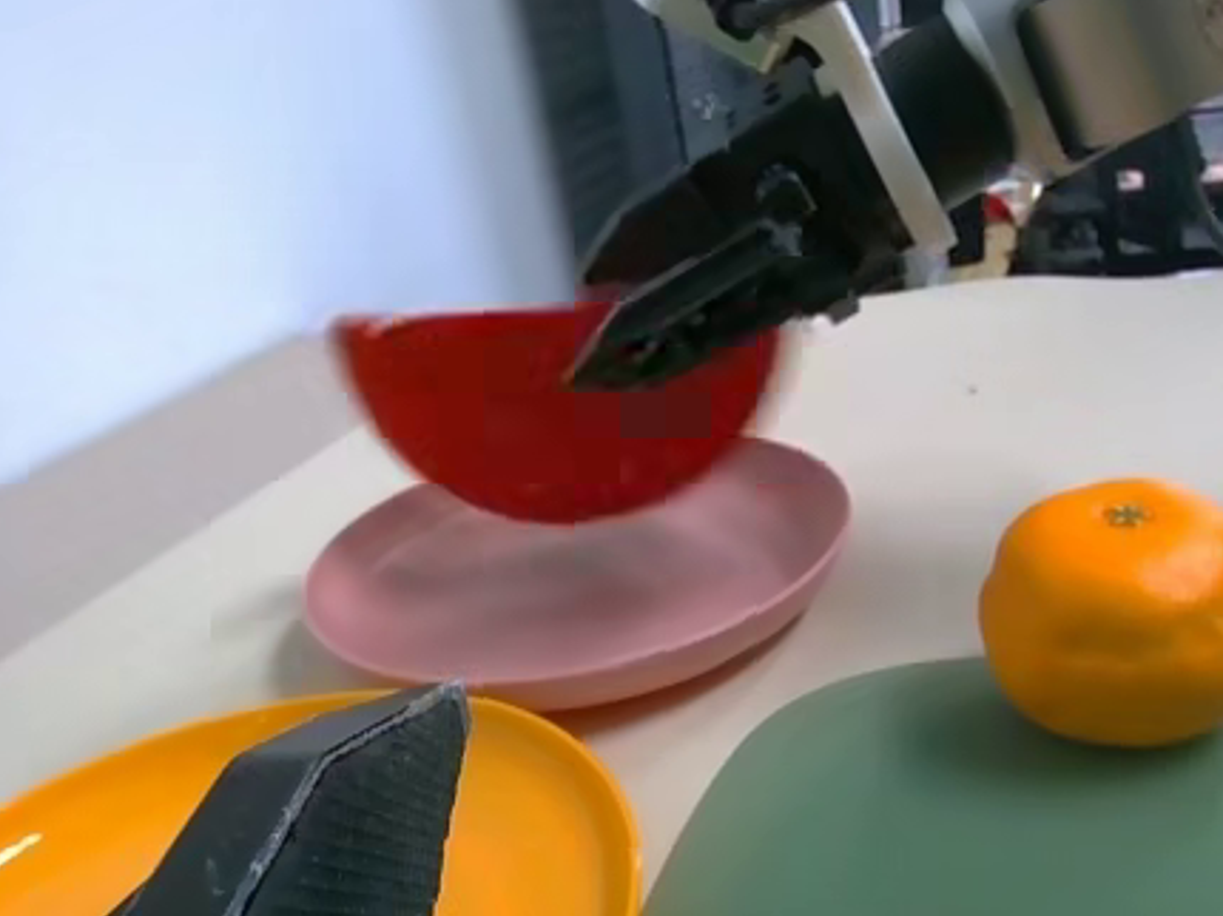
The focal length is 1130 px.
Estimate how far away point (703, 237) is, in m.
0.315
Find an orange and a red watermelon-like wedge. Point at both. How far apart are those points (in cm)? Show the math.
Orange: pixel (1133, 618), depth ~ 26.5 cm
Red watermelon-like wedge: pixel (476, 428), depth ~ 36.2 cm
Difference in the image plane ~ 19.0 cm
Depth difference = 36.2 - 26.5 = 9.7 cm
Straight-line distance = sqrt(difference in the image plane**2 + depth difference**2) = sqrt(19.0**2 + 9.7**2) = 21.3 cm
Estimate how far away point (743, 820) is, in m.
0.303
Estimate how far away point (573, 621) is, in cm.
40.3
